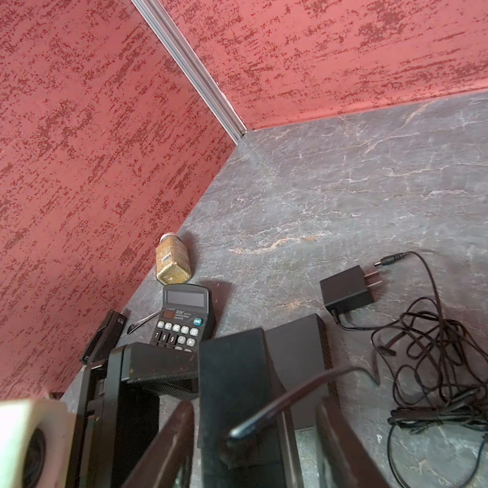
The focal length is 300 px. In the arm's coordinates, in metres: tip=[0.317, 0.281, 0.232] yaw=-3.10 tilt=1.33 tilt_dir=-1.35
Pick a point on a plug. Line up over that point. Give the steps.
Plug: at (345, 290)
Spot straight below the gripper: (262, 423)
Offset right in the image ≈ -0.005 m, ignoring height (the point only appears right of the landing spot because of the viewpoint)
Offset up in the image ≈ 0.168 m
Image right, in the arm's axes = (cos(yaw), sin(yaw)) = (cos(-3.10), sin(-3.10)) = (-0.999, -0.042)
Image up, in the arm's axes = (-sin(yaw), cos(yaw)) = (0.042, -0.999)
Move = offset right * image right + offset up * image up = -0.005 * (-0.999, -0.042) + 0.168 * (0.042, -0.999) = (0.012, -0.168) m
Goal = tip + move = (0.317, 0.281) + (0.012, -0.168) = (0.329, 0.113) m
Length of the move = sqrt(0.012^2 + (-0.168)^2) = 0.168 m
Lined up before moving (within 0.02 m)? 0.168 >= 0.02, so no
